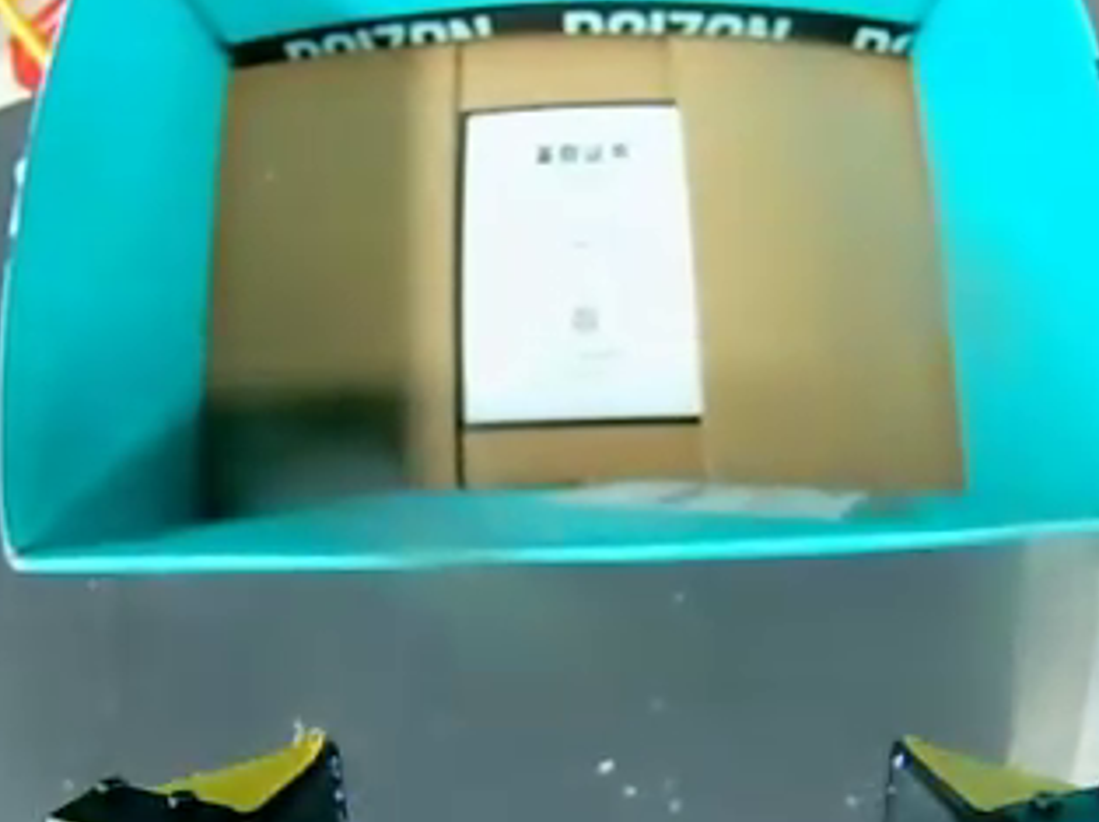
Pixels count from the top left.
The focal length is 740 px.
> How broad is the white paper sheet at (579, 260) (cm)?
About 11.4 centimeters.
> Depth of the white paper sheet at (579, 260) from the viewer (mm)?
About 345 millimeters.
